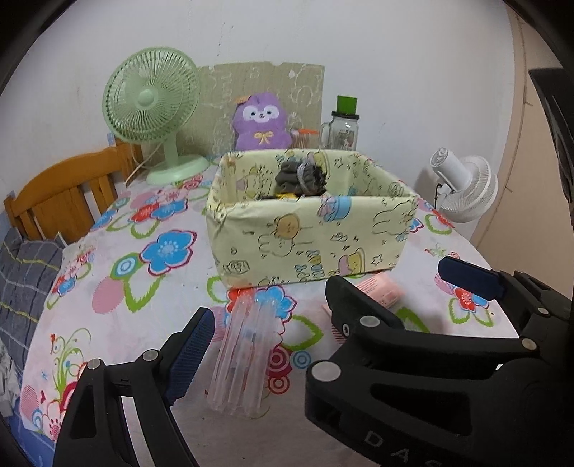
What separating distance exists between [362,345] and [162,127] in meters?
0.48

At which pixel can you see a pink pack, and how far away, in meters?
(380, 289), 0.212 meters

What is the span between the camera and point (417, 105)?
56.4cm

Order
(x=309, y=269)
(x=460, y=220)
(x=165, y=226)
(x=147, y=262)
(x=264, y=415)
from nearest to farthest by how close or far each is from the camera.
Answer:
(x=264, y=415) → (x=309, y=269) → (x=147, y=262) → (x=165, y=226) → (x=460, y=220)

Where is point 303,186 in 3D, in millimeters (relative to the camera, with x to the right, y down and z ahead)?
(16, -76, 254)

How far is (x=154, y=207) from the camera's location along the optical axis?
357 mm

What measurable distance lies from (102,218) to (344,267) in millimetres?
467

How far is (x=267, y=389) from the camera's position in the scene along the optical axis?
0.482 feet

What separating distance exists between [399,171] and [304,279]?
734mm

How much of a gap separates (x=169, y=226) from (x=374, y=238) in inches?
11.45

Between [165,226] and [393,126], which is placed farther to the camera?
[393,126]

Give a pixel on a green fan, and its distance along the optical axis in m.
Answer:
(151, 108), 0.293 m

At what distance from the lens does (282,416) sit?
0.426ft

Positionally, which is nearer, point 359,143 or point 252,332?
point 252,332

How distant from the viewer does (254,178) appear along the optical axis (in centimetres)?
28.9

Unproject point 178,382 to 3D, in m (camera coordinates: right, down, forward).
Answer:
(-0.043, 0.051, 0.067)

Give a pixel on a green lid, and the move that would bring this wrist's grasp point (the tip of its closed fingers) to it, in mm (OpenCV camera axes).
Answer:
(347, 105), offset (142, -393, 313)

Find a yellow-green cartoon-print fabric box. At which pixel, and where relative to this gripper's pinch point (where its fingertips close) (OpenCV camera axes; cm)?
(308,244), offset (1.7, -4.1, 5.9)

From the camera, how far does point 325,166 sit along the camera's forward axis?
0.30 meters

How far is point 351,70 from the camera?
48.0 cm

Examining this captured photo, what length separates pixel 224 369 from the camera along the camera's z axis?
139 millimetres

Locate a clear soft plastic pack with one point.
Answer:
(243,355)

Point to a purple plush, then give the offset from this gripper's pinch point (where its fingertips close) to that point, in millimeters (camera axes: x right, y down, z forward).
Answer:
(261, 122), offset (-67, -345, 335)
